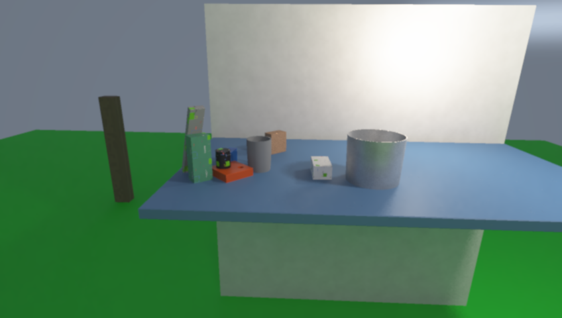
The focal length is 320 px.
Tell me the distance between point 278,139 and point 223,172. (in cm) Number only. 34.2
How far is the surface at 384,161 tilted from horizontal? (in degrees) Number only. 88
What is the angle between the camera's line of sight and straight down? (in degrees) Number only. 72
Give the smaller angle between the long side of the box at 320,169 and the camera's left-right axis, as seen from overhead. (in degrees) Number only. 90
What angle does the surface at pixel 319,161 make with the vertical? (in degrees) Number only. 90
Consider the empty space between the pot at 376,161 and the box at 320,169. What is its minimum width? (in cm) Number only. 4.4
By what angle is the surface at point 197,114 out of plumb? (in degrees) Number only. 24
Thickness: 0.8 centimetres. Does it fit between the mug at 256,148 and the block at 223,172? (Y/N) Y
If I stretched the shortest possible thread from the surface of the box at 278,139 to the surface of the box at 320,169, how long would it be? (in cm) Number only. 20.7
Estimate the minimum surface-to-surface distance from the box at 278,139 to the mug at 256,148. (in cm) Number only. 10.7
